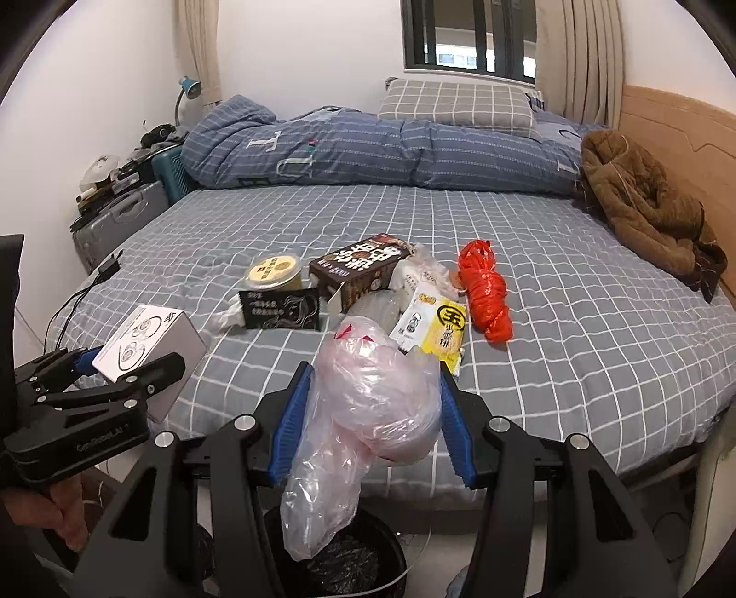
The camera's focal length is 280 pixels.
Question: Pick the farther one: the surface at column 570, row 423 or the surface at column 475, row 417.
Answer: the surface at column 570, row 423

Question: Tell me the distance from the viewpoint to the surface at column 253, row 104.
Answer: 40.3 in

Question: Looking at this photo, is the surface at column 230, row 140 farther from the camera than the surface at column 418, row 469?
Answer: yes

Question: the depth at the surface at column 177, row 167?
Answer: 37.0 in

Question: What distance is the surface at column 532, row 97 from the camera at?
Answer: 35.7 in

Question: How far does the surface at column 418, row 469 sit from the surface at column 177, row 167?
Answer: 54.6 in

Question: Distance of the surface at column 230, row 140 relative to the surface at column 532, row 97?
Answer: 53.1 in

